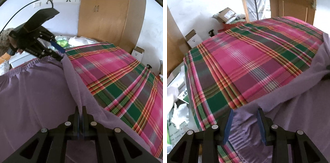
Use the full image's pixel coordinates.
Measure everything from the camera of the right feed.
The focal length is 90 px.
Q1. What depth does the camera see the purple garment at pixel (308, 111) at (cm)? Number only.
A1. 12.3

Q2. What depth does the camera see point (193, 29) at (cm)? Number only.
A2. 79.6

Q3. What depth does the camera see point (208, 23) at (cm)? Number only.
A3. 86.1

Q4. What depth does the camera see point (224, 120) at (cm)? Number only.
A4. 8.5

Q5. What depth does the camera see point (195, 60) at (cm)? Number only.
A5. 28.1

